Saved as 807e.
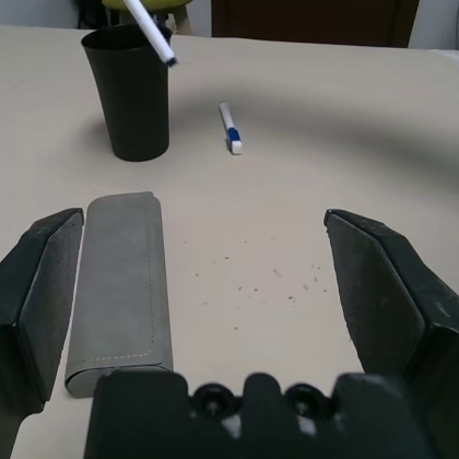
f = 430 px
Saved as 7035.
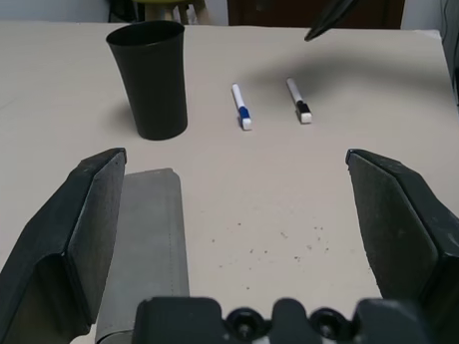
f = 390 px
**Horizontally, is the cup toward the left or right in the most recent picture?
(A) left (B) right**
(A) left

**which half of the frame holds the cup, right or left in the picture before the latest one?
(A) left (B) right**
(A) left

